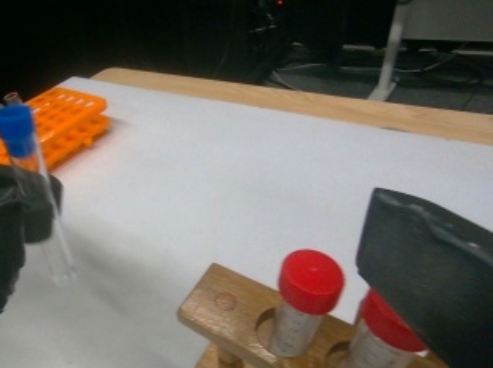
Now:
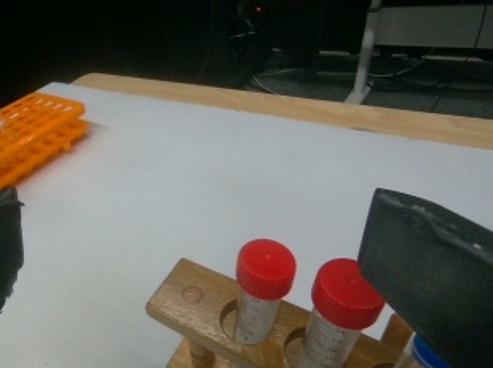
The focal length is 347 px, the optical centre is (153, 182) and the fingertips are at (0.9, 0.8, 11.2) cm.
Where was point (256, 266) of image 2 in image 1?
[301, 279]
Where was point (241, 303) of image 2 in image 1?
[281, 314]
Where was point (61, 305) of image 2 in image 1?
[82, 303]
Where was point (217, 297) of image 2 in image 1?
[252, 305]
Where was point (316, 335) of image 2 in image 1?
[364, 353]
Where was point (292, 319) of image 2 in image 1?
[334, 333]
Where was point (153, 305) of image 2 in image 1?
[185, 311]
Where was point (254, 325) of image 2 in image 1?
[294, 338]
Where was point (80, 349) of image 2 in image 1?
[103, 349]
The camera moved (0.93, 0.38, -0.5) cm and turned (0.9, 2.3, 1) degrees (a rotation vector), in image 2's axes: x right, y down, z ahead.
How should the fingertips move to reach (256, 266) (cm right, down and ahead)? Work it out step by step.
Match in image 1: (301, 279)
Lens distortion: small
Corrected for the turn = (301, 279) rotated by (-0.9, -2.3, -1) degrees = (287, 281)
Parallax in x = 287 - 256 = 31 px
Pixels from centre = 287 - 153 = 134 px
Depth = (focal length * move right - pixels from centre * move ahead) / parallax = (347 * 0.93 - 134 * (-0.5)) / 31 = (322.71 - (-67)) / 31 = 389.71 / 31 = 12.6 cm
Right of the camera = (x - centre x) * depth / focal length = (256 - 153) * 12.6 / 347 = 3.7 cm
Down from the camera = (y - centre y) * depth / focal length = (266 - 182) * 12.6 / 347 = 3.1 cm
Offset = (right, down, depth) - fingertips = (3.7, 3.1, 12.6) - (0.9, 0.8, 11.2) = (2.8, 2.3, 1.4) cm
Would closing now pinch that exact spot? no
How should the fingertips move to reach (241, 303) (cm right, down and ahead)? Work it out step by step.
Match in image 1: (281, 314)
Lens distortion: small
Corrected for the turn = (281, 314) rotated by (-0.9, -2.3, -1) degrees = (268, 316)
Parallax in x = 268 - 241 = 27 px
Pixels from centre = 268 - 153 = 115 px
Depth = (focal length * move right - pixels from centre * move ahead) / parallax = (347 * 0.93 - 115 * (-0.5)) / 27 = (322.71 - (-57.5)) / 27 = 380.21 / 27 = 14.1 cm
Right of the camera = (x - centre x) * depth / focal length = (241 - 153) * 14.1 / 347 = 3.6 cm
Down from the camera = (y - centre y) * depth / focal length = (303 - 182) * 14.1 / 347 = 4.9 cm
Offset = (right, down, depth) - fingertips = (3.6, 4.9, 14.1) - (0.9, 0.8, 11.2) = (2.7, 4.1, 2.9) cm
Would closing now pinch that exact spot? no
